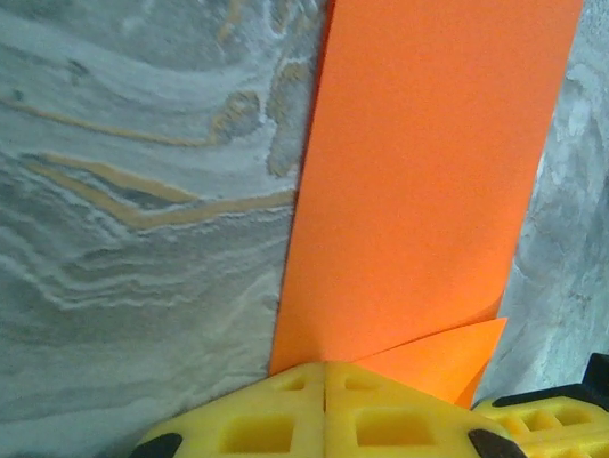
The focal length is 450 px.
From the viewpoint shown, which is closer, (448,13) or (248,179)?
(248,179)

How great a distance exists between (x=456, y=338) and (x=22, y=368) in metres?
0.12

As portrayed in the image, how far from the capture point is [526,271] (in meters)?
0.17

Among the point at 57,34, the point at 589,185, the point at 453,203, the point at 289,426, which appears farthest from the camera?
the point at 589,185

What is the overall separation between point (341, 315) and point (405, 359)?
0.108ft

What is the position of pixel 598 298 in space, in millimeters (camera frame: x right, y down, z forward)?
(183, 43, 274)

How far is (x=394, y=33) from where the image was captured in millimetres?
84

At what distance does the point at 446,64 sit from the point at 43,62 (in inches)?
3.14

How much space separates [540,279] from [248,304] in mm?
152

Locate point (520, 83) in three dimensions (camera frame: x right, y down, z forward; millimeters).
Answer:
(62, -41, 125)

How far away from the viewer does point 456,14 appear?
96mm

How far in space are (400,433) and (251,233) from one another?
4.0 cm

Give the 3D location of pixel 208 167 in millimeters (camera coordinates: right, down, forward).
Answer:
(-14, -9, 65)

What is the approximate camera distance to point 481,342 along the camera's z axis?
149 millimetres

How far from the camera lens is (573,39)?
0.15m

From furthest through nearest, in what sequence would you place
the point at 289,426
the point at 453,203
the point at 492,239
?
the point at 492,239 → the point at 453,203 → the point at 289,426

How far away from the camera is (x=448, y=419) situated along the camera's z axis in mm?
66

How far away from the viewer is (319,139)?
0.258ft

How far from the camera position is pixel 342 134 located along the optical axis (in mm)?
82

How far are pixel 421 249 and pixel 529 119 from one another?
2.41 inches

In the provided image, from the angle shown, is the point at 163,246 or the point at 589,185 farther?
the point at 589,185

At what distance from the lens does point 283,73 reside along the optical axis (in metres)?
0.07

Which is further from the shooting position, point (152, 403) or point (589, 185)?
point (589, 185)
